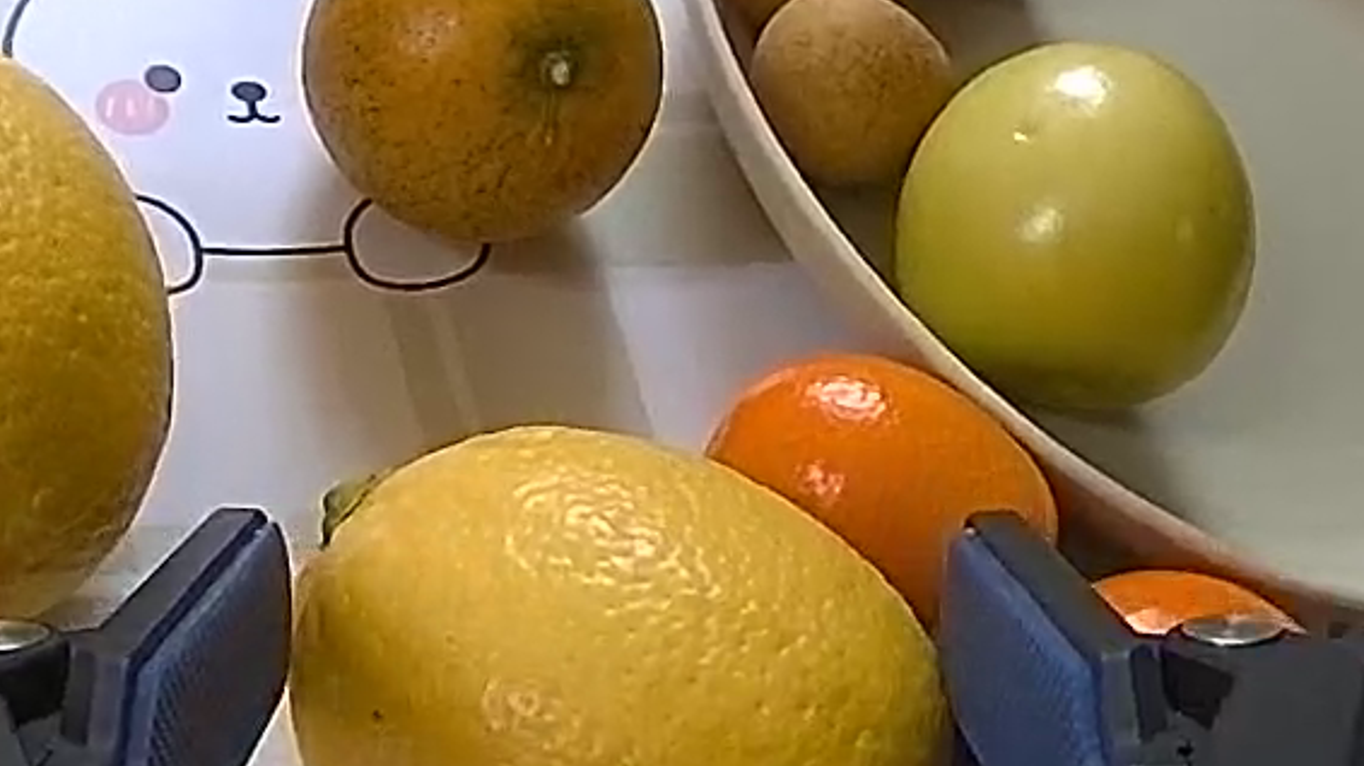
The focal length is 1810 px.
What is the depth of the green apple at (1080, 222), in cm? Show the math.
Real span ≈ 4.6 cm
Endpoints: (946, 104), (1220, 347)
Span in pixels = √((1220 - 946)² + (347 - 104)²) = 366 px
Depth = focal length × real span / span in pixels = 1810 × 4.6 / 366 = 22.7 cm
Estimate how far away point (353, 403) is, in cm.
20.7
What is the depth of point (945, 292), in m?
0.22
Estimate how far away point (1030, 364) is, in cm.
21.5
